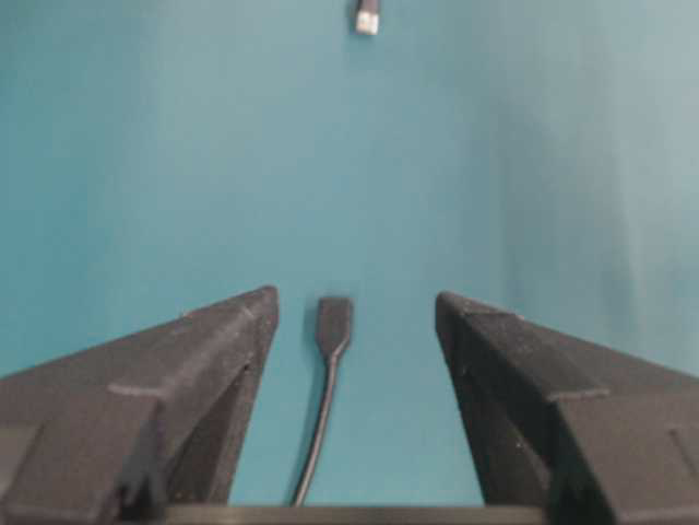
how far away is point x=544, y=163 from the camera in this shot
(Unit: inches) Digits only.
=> 14.9
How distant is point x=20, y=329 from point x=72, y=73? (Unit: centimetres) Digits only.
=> 15.1
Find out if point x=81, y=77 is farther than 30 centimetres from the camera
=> Yep.
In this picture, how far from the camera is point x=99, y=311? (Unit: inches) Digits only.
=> 13.7
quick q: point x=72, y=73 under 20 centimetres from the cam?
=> Nope.
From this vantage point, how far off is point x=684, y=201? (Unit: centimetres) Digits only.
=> 37.2
